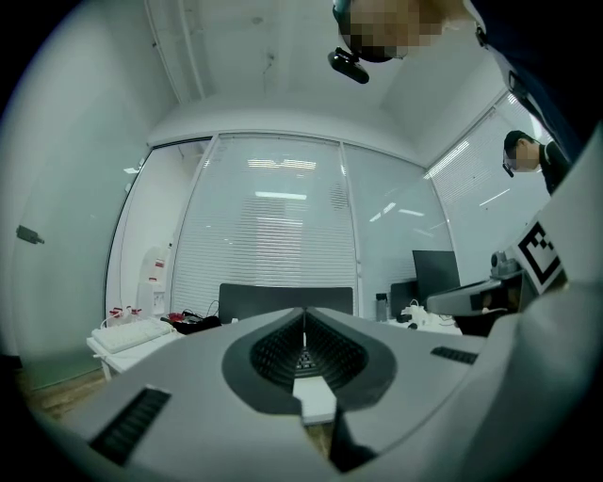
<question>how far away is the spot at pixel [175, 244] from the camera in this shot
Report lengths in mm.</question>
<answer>747 millimeters</answer>
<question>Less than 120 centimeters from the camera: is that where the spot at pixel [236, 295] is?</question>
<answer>Yes</answer>
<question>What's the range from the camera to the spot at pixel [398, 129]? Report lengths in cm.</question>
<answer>149.3 centimeters</answer>
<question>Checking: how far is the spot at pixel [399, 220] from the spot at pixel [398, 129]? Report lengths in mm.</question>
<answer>1605 millimeters</answer>
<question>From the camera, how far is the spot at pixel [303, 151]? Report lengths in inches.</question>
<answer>44.9 inches</answer>
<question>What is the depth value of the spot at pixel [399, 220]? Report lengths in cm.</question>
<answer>104.2 centimeters</answer>
